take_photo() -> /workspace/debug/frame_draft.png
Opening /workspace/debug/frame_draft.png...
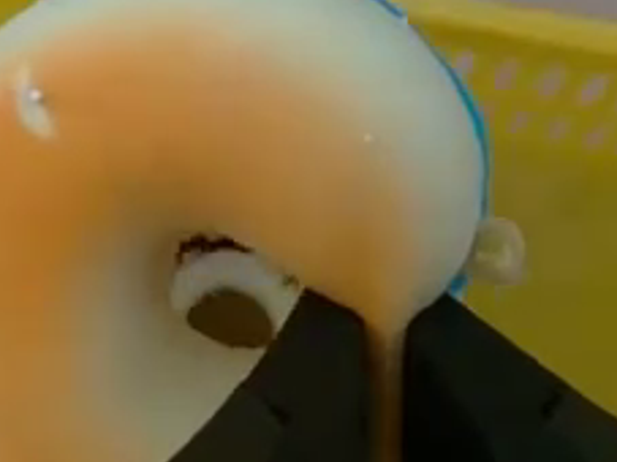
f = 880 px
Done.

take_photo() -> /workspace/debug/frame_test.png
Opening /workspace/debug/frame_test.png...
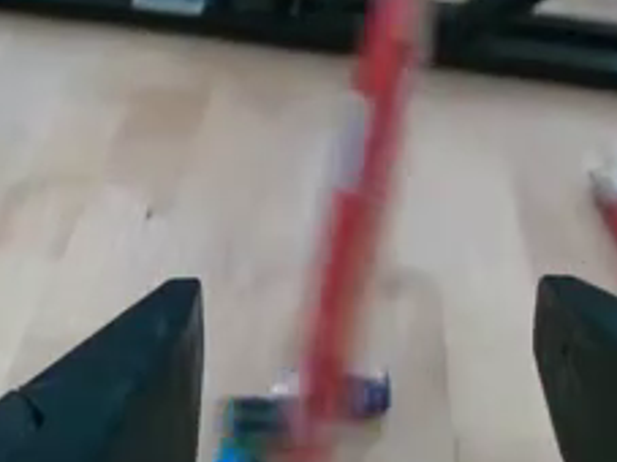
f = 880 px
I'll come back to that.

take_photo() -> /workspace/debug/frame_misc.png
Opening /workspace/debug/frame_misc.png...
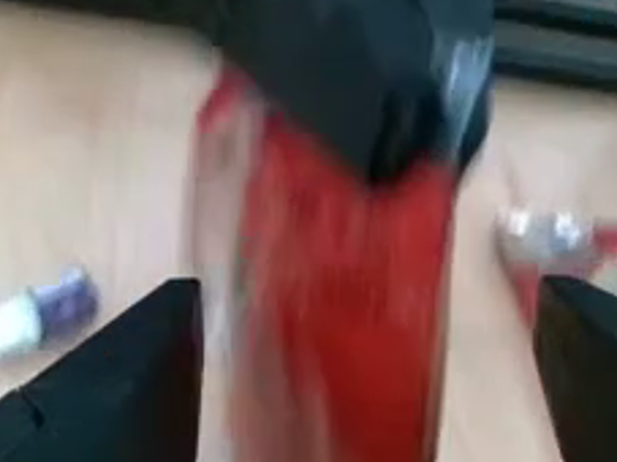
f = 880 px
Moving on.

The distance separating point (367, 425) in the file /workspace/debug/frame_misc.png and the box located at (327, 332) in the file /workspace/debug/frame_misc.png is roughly 1.0 cm.
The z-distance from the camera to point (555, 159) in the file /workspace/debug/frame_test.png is 54.0 cm.
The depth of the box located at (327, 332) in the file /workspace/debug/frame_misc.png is 8.9 cm.
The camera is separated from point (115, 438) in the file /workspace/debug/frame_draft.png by 10.7 cm.
